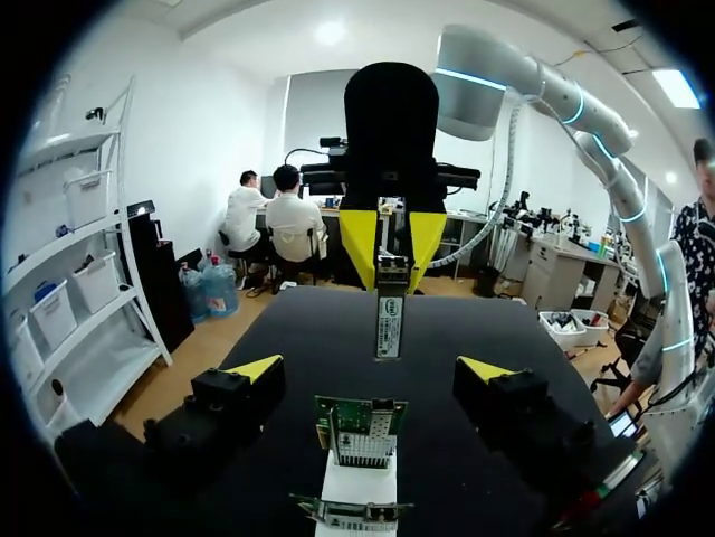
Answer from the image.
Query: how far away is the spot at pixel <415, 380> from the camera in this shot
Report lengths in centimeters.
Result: 34.4 cm from the camera.
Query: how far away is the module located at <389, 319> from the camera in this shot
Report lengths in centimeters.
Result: 14.2 cm from the camera.
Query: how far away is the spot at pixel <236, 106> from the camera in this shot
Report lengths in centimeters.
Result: 191.8 cm from the camera.
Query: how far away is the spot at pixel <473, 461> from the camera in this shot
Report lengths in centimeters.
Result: 20.3 cm from the camera.
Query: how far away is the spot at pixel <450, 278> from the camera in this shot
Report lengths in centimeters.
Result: 266.0 cm from the camera.
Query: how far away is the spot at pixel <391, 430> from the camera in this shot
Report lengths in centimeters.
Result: 15.3 cm from the camera.
